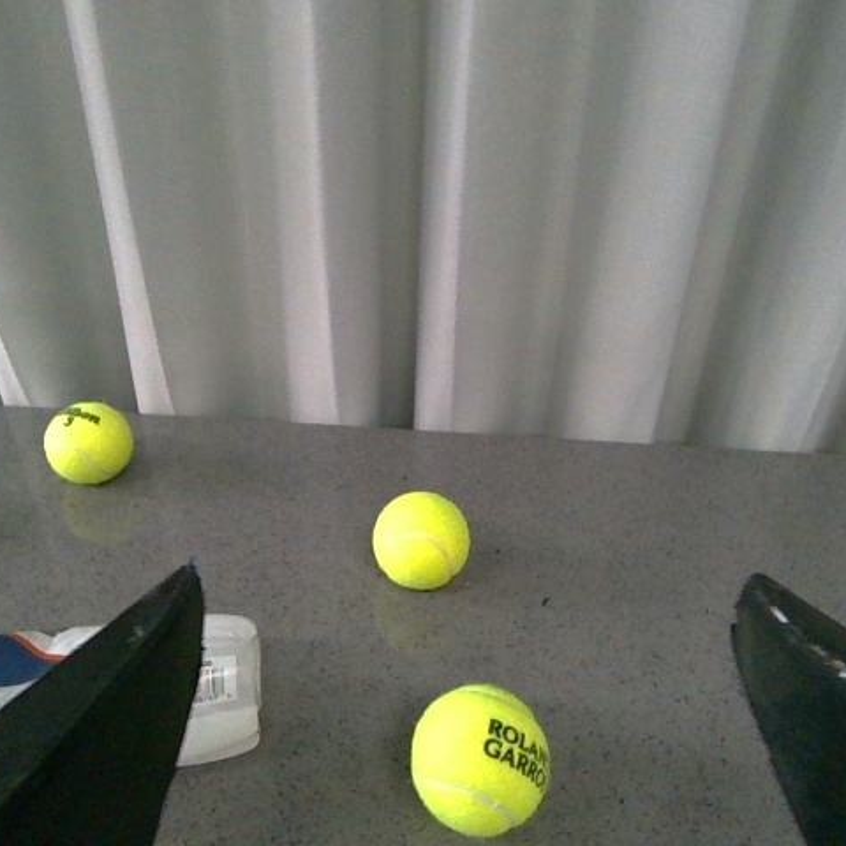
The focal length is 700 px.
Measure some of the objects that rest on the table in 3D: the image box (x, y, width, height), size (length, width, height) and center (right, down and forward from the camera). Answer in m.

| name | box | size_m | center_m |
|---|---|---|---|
| yellow tennis ball | [411, 684, 141, 153] | [0.059, 0.053, 0.067] | [0.027, 0.172, 0.336] |

